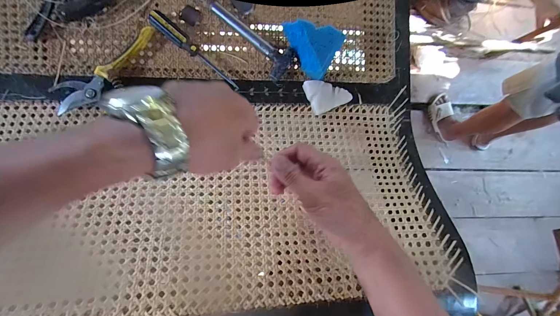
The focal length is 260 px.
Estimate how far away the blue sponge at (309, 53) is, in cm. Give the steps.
Opposite edges: (284, 36), (344, 36)
Real size parallel to the image plane ≈ 10.0 cm
Size in the image = 344 - 284 = 60 px
Depth = focal length · real size / size in the image = 260 · 10.0 / 60 = 43.3 cm
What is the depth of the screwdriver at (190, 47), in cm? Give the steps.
Opposite edges: (149, 13), (238, 87)
Real size parallel to the image plane ≈ 18.9 cm
Size in the image = √((238 - 149)² + (87 - 13)²) = 116 px
Depth = focal length · real size / size in the image = 260 · 18.9 / 116 = 42.4 cm
